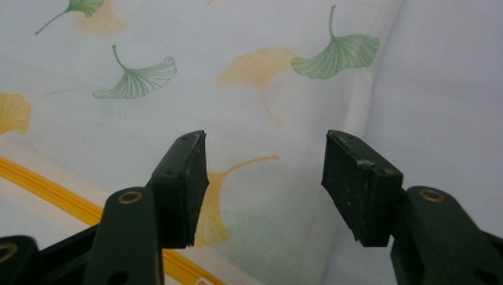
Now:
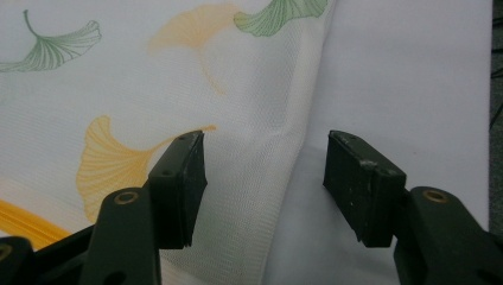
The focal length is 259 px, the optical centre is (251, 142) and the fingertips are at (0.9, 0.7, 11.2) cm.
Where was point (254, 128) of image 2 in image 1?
[311, 159]
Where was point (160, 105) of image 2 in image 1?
[230, 134]
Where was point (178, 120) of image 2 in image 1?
[245, 148]
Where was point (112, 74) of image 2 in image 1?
[187, 104]
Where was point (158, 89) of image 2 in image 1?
[227, 120]
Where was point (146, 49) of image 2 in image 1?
[216, 84]
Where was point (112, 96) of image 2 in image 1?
[188, 124]
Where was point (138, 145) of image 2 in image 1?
[212, 167]
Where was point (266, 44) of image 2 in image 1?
[321, 86]
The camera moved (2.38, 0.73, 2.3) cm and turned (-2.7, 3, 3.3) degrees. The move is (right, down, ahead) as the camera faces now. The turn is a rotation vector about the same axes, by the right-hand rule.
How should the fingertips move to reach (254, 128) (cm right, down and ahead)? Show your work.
Same point in image 1: (311, 159)
Lens distortion: small
Without the rotation = (311, 159) rotated by (2.7, -3, -3.3) degrees = (297, 144)
Disparity in x = 297 - 254 = 43 px
Pixels from centre = 297 - 251 = 46 px
Depth = (focal length * move right - pixels from centre * move ahead) / disparity = (259 * 2.38 - 46 * 2.3) / 43 = (616.42 - 105.8) / 43 = 510.62 / 43 = 11.9 cm
Right of the camera = (x - centre x) * depth / focal length = (254 - 251) * 11.9 / 259 = 0.1 cm
Down from the camera = (y - centre y) * depth / focal length = (128 - 142) * 11.9 / 259 = -0.6 cm
From the fingertips = (right, down, depth) - fingertips = (0.1, -0.6, 11.9) - (0.9, 0.7, 11.2) = (-0.8, -1.3, 0.7) cm
Between the fingers? maybe
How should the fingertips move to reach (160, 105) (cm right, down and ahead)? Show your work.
Same point in image 1: (230, 134)
Lens distortion: small
Without the rotation = (230, 134) rotated by (2.7, -3, -3.3) degrees = (215, 123)
Disparity in x = 215 - 160 = 55 px
Pixels from centre = 215 - 251 = -36 px
Depth = (focal length * move right - pixels from centre * move ahead) / disparity = (259 * 2.38 - (-36) * 2.3) / 55 = (616.42 - (-82.8)) / 55 = 699.22 / 55 = 12.7 cm
Right of the camera = (x - centre x) * depth / focal length = (160 - 251) * 12.7 / 259 = -4.5 cm
Down from the camera = (y - centre y) * depth / focal length = (105 - 142) * 12.7 / 259 = -1.8 cm
From the fingertips = (right, down, depth) - fingertips = (-4.5, -1.8, 12.7) - (0.9, 0.7, 11.2) = (-5.4, -2.5, 1.5) cm
Between the fingers? no
